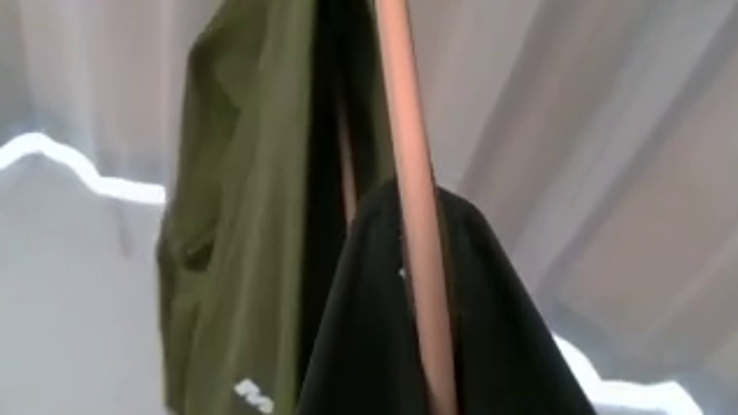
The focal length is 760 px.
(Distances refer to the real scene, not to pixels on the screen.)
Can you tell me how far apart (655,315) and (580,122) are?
0.389m

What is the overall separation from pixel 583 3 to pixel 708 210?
13.65 inches

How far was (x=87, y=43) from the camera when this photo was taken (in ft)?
3.807

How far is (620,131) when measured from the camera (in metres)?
0.957

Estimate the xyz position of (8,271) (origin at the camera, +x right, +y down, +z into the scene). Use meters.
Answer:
(-0.607, 0.108, 1.244)

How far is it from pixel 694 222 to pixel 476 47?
388mm

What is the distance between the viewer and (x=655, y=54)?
87.3 centimetres

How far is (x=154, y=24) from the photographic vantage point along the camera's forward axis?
1.096 meters

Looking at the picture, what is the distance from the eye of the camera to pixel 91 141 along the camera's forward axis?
1.323 metres

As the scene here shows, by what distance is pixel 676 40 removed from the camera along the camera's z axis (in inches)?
33.48

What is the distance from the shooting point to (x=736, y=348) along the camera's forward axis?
46.54 inches

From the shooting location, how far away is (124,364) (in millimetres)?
1190

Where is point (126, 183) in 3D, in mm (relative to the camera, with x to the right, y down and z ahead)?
(-442, -45, 1365)

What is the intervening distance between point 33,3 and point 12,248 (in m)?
0.413

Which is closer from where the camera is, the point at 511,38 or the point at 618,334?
the point at 511,38

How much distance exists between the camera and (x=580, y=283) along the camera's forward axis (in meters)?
1.189

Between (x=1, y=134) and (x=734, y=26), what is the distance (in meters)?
1.184

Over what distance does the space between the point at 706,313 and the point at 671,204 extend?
0.229 meters

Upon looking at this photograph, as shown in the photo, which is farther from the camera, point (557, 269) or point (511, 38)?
point (557, 269)

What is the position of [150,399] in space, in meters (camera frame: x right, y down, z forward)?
(-0.343, 0.301, 1.162)
